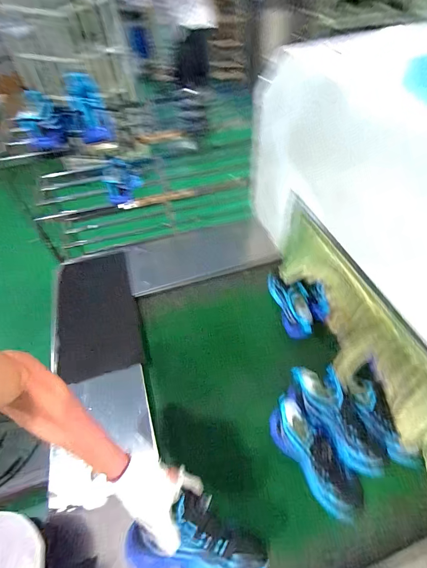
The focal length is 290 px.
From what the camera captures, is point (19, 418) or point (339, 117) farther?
point (339, 117)

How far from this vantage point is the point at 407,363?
1.913ft

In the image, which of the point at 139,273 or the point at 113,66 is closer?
the point at 139,273

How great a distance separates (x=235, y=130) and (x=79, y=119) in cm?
49.9

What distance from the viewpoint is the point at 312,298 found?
33.53 inches

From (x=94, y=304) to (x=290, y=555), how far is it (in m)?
0.847

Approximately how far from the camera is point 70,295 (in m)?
1.053

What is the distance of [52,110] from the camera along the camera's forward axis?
0.885 meters

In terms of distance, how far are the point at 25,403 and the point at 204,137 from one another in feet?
3.529

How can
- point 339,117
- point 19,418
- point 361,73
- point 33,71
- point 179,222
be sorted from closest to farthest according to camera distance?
point 19,418 → point 361,73 → point 339,117 → point 179,222 → point 33,71

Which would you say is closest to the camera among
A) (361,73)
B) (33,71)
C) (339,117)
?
(361,73)

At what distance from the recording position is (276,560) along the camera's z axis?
0.569 meters

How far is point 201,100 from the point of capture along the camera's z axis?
1115mm

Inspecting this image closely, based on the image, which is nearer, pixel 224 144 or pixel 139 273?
pixel 139 273

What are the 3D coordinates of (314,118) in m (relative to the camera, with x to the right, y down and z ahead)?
(0.330, -0.542, 0.951)

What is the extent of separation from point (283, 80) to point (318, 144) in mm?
308

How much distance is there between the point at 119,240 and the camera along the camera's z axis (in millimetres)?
1340

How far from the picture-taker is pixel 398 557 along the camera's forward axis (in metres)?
0.544

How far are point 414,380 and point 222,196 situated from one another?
41.98 inches

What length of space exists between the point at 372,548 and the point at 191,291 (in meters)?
0.743

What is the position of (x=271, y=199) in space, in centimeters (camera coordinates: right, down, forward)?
(26.8, -39.0, 134.4)

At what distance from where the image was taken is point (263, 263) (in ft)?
3.297

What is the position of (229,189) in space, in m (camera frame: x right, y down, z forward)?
(0.074, -0.444, 1.373)
